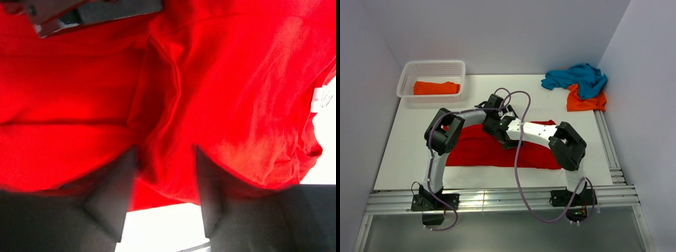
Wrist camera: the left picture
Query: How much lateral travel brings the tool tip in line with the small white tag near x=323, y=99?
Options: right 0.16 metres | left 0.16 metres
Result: right 0.16 metres
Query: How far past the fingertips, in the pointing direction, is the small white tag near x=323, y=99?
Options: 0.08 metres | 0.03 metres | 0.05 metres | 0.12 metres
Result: 0.08 metres
